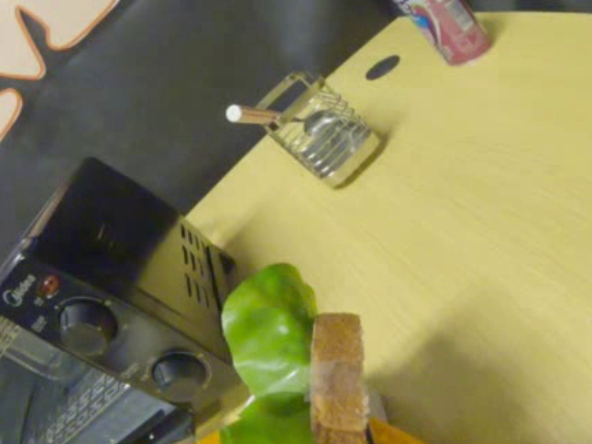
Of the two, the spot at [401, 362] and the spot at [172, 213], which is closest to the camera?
the spot at [401, 362]
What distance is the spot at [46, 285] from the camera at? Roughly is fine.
22 centimetres
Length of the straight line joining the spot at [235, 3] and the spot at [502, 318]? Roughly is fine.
62 centimetres
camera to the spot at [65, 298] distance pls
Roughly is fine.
22 centimetres
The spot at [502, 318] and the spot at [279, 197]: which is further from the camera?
the spot at [279, 197]
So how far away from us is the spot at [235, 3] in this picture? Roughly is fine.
60 centimetres
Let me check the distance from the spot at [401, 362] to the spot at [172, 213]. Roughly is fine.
27 centimetres
